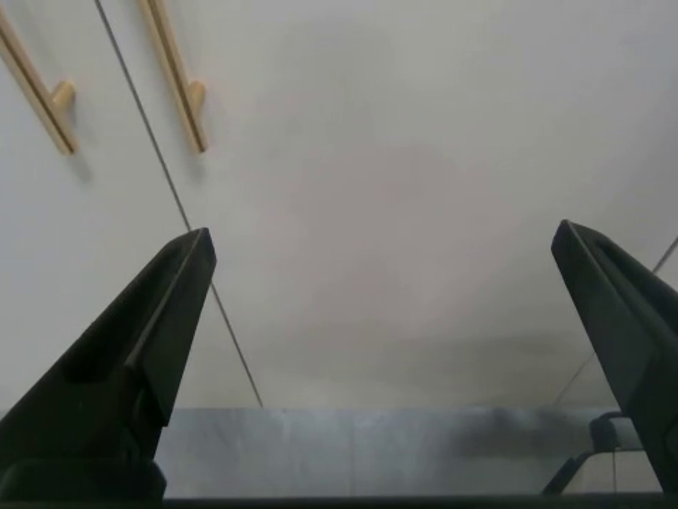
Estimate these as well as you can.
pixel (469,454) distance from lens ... 0.737 m
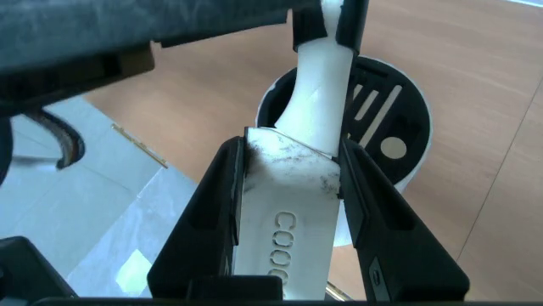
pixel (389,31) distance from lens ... 0.569 m
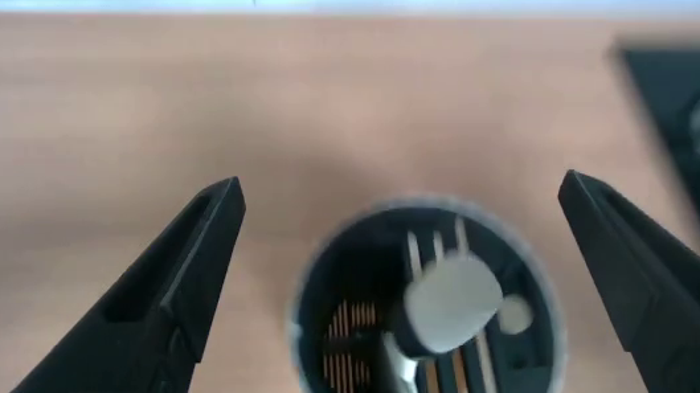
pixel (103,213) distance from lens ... 0.461 m
